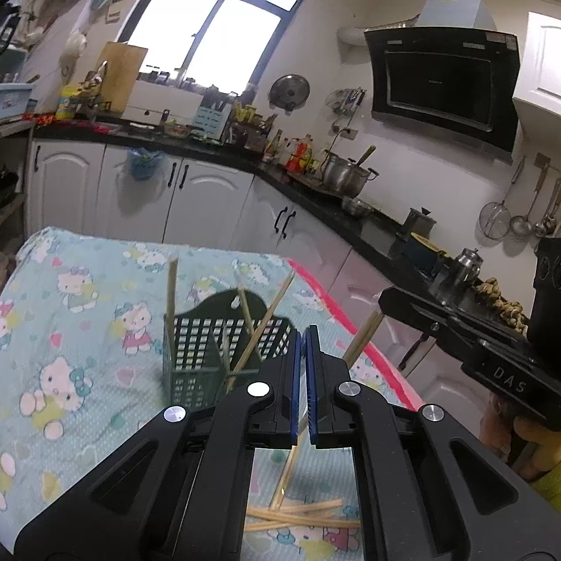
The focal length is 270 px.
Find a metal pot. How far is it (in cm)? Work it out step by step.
Position in the image: (343, 178)
Edges: (322, 166), (364, 185)
Size in the image = √((364 − 322)² + (185 − 166)²) = 46 px
Physical size ≈ 22.2 cm
Distance = focal length × physical size / size in the image = 270 × 22.2 / 46 = 130.3 cm
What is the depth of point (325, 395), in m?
0.076
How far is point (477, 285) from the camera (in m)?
0.875
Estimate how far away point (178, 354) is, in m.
0.318
